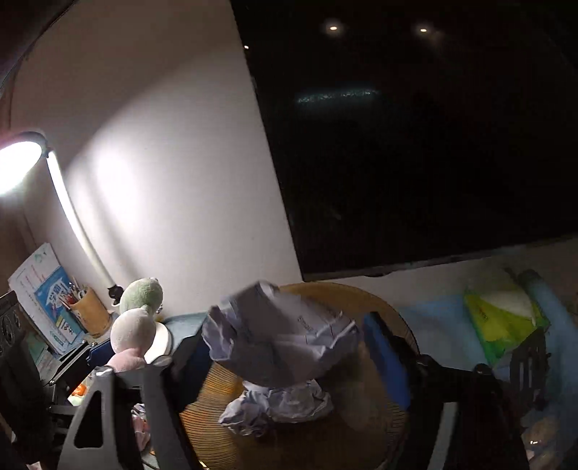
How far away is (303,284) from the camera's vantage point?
31.9 cm

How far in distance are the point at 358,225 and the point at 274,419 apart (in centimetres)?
21.4

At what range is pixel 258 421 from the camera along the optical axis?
187 mm

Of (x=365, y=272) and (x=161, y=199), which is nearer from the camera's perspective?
(x=365, y=272)

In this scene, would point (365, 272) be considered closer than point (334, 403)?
Yes

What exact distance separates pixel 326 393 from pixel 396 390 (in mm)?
171

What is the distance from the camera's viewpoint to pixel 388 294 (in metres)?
0.31

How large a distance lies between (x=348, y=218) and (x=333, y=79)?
0.318ft

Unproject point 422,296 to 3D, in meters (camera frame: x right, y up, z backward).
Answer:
(0.211, -0.066, -0.308)

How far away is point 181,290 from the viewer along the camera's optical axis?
1.216 feet

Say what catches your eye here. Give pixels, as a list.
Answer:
- tissue pack [502, 325]
- crumpled paper [282, 336]

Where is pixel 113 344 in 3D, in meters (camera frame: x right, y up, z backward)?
(-0.153, -0.077, -0.135)

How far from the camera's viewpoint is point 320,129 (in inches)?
4.92

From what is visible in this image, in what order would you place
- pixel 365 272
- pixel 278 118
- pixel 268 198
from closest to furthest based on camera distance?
pixel 278 118 < pixel 365 272 < pixel 268 198

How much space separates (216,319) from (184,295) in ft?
1.10

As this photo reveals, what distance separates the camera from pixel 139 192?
0.911 feet

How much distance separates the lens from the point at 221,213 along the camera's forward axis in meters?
0.28

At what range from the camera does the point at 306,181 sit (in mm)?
145
